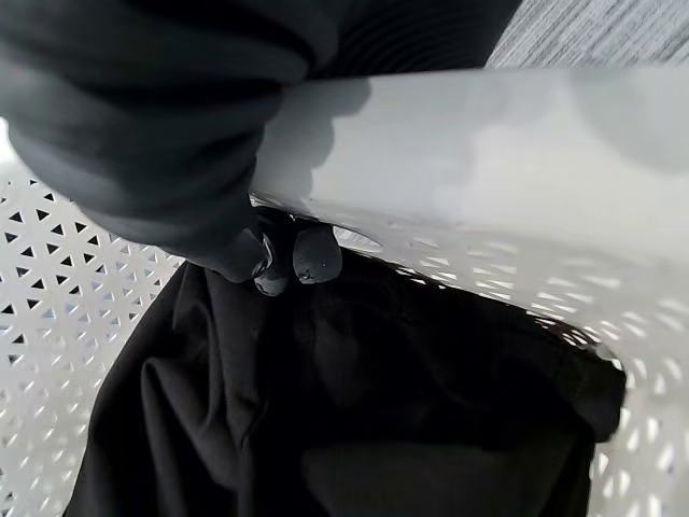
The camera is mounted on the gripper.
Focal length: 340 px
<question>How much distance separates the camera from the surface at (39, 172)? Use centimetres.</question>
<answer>approx. 5.6 centimetres</answer>
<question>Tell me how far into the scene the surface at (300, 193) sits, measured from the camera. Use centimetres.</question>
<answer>approx. 7.7 centimetres</answer>
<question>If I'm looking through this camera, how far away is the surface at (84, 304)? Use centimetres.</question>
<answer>approx. 17.5 centimetres</answer>
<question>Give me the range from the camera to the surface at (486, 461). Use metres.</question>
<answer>approx. 0.104 metres</answer>
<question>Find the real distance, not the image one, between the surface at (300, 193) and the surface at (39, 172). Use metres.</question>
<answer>approx. 0.046 metres</answer>
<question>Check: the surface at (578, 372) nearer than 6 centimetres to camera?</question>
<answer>nope</answer>
